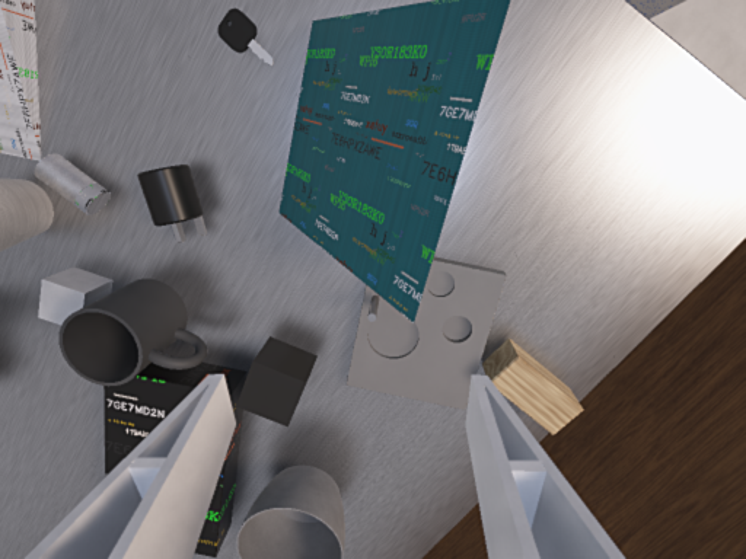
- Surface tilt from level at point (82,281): 90 degrees
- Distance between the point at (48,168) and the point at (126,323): 14.6 cm
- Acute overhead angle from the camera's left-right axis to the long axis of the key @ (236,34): 42 degrees
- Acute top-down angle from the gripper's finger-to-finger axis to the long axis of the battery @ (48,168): 40 degrees
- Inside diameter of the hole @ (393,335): 4.6 cm
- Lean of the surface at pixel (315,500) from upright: 5 degrees
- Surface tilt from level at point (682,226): 0 degrees
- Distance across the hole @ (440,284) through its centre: 2.4 cm
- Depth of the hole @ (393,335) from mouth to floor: 0.4 cm
